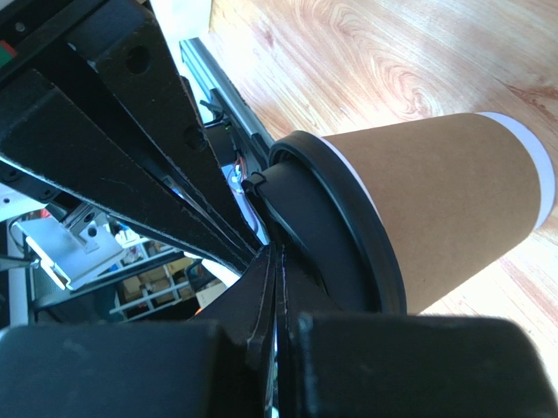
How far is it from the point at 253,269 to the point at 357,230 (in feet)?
0.107

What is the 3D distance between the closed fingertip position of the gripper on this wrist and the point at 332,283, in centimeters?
4.1

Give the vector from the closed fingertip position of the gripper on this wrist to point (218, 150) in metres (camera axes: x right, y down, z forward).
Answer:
(-0.084, -0.099, 0.380)

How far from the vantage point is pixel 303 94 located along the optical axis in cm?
32.7

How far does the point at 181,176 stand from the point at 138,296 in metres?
5.562

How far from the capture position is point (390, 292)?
11.2cm

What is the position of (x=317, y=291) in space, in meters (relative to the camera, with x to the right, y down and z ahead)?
(0.010, 0.021, 0.094)

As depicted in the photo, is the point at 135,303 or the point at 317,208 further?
the point at 135,303

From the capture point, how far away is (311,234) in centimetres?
11.4

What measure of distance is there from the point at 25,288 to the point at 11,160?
16.868 ft

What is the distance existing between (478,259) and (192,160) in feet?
0.351

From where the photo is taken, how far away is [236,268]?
14.8 cm

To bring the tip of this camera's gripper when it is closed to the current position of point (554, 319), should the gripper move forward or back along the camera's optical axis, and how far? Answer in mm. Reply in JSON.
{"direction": "forward", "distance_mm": 22}

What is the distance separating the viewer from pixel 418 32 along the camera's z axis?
0.188m

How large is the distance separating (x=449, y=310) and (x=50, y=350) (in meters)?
0.252

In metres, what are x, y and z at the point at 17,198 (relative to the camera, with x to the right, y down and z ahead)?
(-0.275, -0.011, 0.389)

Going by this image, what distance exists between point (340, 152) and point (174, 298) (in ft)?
17.994

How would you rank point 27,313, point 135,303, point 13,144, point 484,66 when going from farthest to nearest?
point 135,303 → point 27,313 → point 484,66 → point 13,144

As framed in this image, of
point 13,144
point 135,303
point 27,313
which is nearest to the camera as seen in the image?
point 13,144

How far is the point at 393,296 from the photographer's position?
11.3 centimetres

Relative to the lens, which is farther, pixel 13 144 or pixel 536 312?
pixel 536 312

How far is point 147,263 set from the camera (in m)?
4.527

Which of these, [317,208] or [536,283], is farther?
[536,283]

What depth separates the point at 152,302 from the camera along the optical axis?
17.115 feet

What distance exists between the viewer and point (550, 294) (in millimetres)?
170

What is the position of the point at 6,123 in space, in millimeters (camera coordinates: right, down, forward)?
(-64, -20, 88)

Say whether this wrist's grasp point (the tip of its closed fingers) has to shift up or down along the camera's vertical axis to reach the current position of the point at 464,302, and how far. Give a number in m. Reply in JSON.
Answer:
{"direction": "down", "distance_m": 0.040}
